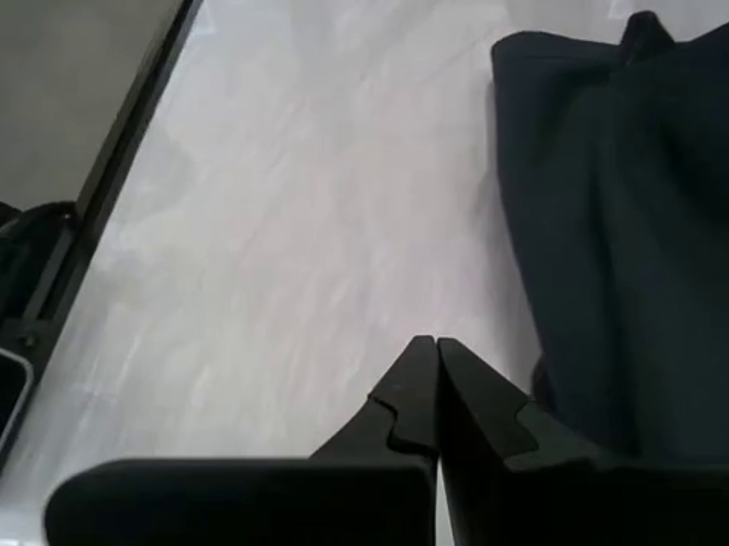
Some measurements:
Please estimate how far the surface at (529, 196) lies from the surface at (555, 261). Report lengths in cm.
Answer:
2.9 centimetres.
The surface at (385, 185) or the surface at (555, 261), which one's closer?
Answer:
The surface at (555, 261).
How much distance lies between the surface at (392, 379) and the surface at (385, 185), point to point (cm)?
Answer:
13.7 centimetres.
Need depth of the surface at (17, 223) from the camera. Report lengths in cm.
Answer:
17.4 centimetres.
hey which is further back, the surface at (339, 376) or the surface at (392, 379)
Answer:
The surface at (339, 376).
